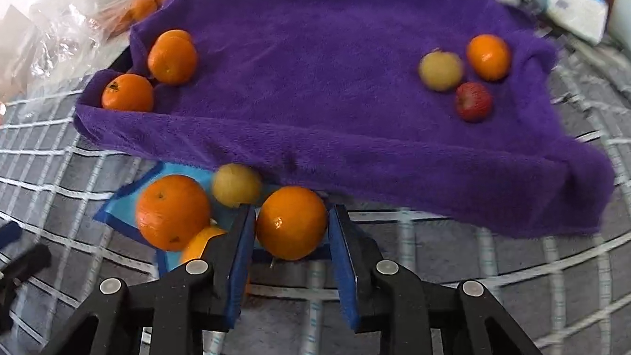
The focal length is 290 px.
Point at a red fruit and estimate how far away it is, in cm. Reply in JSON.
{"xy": [472, 101], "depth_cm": 14.3}
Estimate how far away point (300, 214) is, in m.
0.101
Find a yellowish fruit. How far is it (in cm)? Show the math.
Pixel: (235, 185)
Opposite edges: (212, 182), (261, 190)
Apparent size = √((261 - 212)² + (190 - 182)²) = 50 px
True size ≈ 2.5 cm
Depth = focal length · true size / apparent size = 290 · 2.5 / 50 = 14.5 cm
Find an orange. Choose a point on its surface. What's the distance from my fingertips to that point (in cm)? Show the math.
Where the fingertips would meet: pixel (293, 219), depth ≈ 12.9 cm
Orange: pixel (292, 222), depth ≈ 10.0 cm
Forward = object depth - fingertip depth = 10.0 - 12.9 = -2.9 cm
Right of the fingertips ≈ -0.1 cm
Down from the fingertips ≈ -0.7 cm
Total distance = √(forward² + right² + down²) = √((-2.9)² + (-0.1)² + (-0.7)²) = 3.0 cm
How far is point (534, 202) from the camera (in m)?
0.098
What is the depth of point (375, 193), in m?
0.133
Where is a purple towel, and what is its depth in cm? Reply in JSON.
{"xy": [333, 82], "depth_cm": 19.1}
